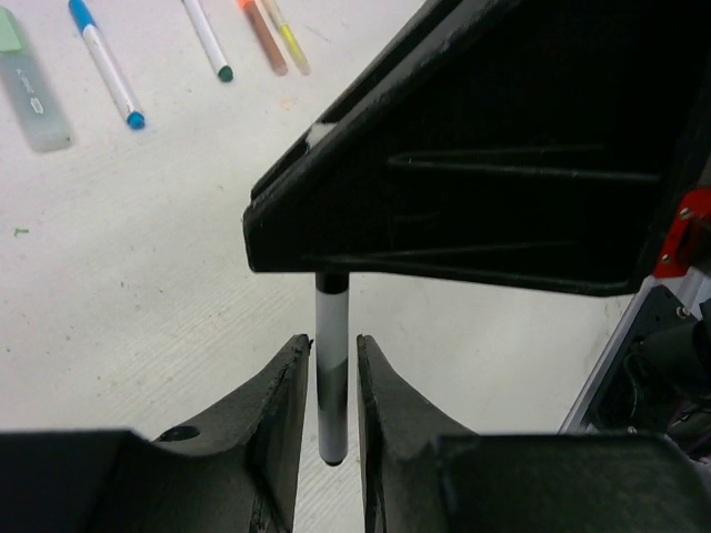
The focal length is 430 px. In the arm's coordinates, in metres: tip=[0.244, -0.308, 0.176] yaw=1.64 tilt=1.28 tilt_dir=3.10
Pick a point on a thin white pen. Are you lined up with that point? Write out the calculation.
Thin white pen: at (331, 366)
Spot straight below the gripper: (338, 341)
Error right in the picture ≈ -0.008 m
Error up in the picture ≈ -0.012 m
Picture right, in the arm's axes = (cos(yaw), sin(yaw)) = (cos(1.64), sin(1.64)) = (-0.069, 0.998)
Picture up, in the arm's axes = (-sin(yaw), cos(yaw)) = (-0.998, -0.069)
Move = error right × picture right + error up × picture up = -0.008 × (-0.069, 0.998) + (-0.012) × (-0.998, -0.069) = (0.013, -0.007) m
Target = tip + move = (0.244, -0.308) + (0.013, -0.007) = (0.257, -0.315) m
Distance to move = √(0.013² + (-0.007)²) = 0.015 m
Lined up (within 0.02 m)? 0.015 < 0.02, so yes
